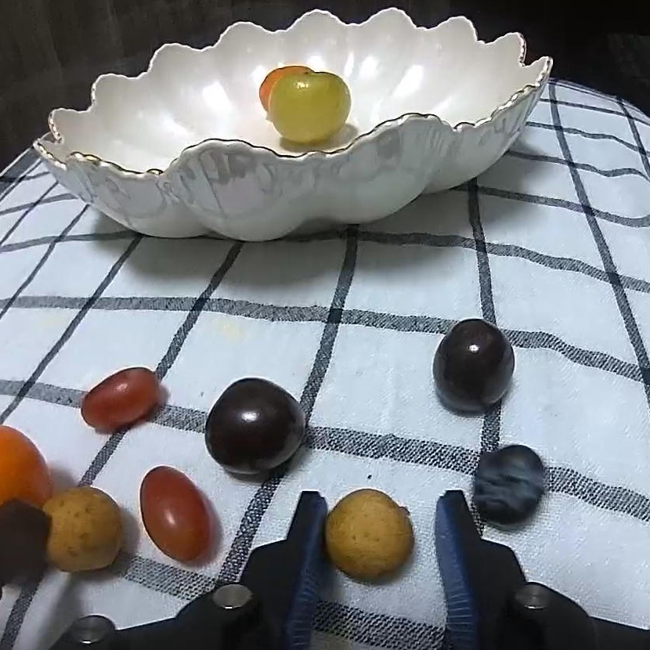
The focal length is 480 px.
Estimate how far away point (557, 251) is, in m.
0.20
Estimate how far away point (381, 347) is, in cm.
17.1
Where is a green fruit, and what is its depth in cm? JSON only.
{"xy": [310, 106], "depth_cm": 23.7}
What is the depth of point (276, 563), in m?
0.09
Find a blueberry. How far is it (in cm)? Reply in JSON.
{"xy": [510, 473], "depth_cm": 12.4}
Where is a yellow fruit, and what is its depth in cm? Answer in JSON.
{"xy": [84, 537], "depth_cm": 10.5}
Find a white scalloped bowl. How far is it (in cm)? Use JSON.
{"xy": [179, 183], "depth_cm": 14.7}
